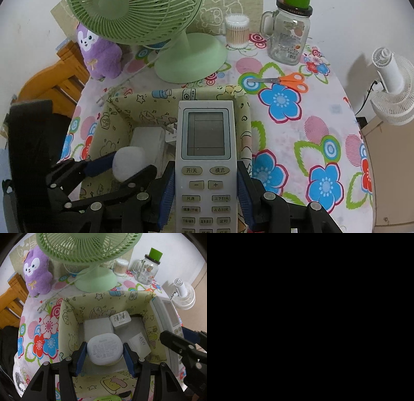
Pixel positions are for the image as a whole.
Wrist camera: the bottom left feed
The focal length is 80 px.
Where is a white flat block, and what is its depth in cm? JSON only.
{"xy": [97, 326], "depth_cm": 15.4}
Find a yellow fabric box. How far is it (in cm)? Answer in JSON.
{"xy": [116, 300], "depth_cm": 14.2}
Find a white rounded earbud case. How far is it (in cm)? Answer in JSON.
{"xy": [104, 349], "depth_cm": 10.2}
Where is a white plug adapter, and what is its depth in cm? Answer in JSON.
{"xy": [121, 319], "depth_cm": 16.2}
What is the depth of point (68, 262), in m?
0.130
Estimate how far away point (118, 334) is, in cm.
19.4
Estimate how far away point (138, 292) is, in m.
0.137
